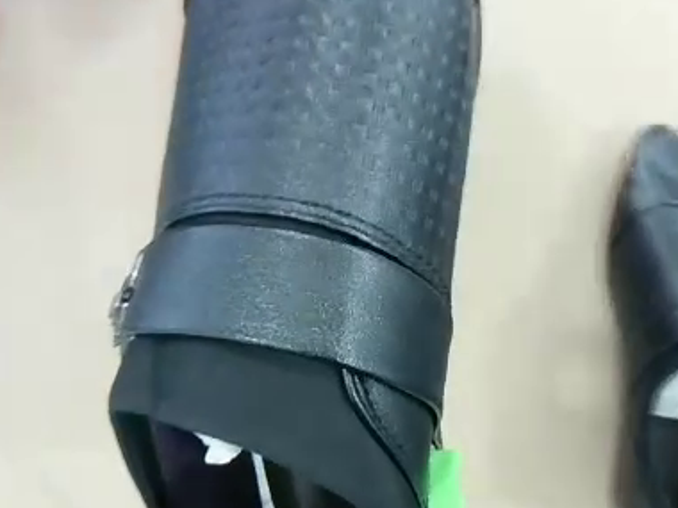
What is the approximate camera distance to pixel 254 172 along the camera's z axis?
11.2cm

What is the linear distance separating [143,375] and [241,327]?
0.071ft

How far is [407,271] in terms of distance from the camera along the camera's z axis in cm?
11.3

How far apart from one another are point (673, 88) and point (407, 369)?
16.33 inches

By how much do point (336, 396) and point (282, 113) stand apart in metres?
0.05

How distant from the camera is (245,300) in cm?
10.4

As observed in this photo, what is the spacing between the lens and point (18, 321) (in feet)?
1.54

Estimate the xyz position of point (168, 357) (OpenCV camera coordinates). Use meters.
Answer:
(-0.029, 0.017, 0.106)

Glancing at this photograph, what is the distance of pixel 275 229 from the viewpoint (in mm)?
108

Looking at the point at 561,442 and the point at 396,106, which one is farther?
the point at 561,442

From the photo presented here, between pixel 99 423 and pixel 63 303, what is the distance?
94 millimetres

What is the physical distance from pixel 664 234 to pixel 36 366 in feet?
1.49

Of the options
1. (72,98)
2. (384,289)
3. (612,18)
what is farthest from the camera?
(72,98)

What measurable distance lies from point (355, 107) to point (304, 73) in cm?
1.2

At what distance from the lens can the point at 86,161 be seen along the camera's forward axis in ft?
1.57

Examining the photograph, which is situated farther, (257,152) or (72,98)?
(72,98)

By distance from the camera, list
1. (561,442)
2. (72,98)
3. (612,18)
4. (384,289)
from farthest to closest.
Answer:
(72,98)
(612,18)
(561,442)
(384,289)

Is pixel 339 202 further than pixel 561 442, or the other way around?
pixel 561 442

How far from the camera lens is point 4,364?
465mm

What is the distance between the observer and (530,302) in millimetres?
412

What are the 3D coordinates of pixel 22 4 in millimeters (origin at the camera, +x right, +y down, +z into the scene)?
(-295, -233, 521)

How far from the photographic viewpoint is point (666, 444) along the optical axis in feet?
1.14

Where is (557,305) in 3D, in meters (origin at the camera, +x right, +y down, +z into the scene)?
(0.143, 0.033, 0.409)
